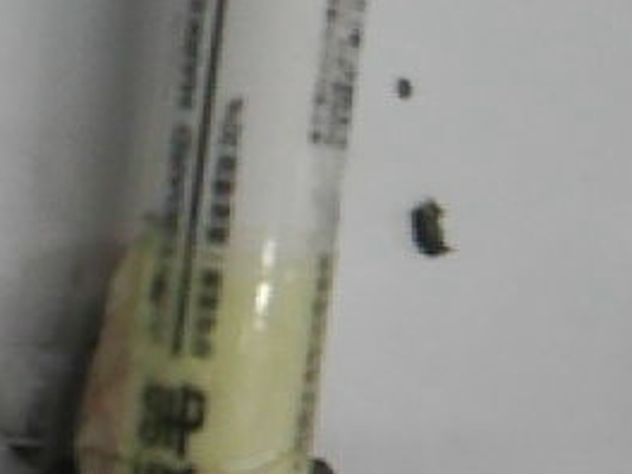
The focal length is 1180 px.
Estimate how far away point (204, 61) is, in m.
0.094
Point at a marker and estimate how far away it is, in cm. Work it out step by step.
Pixel: (195, 439)
Edges: (130, 242), (332, 268)
Apparent size = sqrt((332 - 130)^2 + (268 - 242)^2) = 204 px
True size: about 1.7 cm
Distance = focal length * true size / apparent size = 1180 * 1.7 / 204 = 9.8 cm
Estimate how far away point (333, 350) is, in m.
0.135
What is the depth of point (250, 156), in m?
0.093
